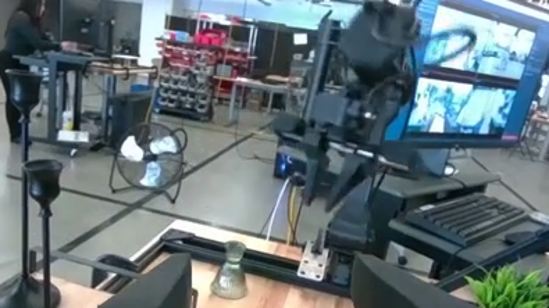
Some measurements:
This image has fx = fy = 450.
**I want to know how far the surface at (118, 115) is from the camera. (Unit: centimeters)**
349.9 centimeters

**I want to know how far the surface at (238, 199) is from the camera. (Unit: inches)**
121.4 inches

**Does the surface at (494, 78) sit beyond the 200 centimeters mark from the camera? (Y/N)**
N

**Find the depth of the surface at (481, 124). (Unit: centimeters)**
116.8 centimeters

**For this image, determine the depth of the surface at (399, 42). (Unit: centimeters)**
49.5 centimeters

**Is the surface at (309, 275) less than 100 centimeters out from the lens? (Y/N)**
Y

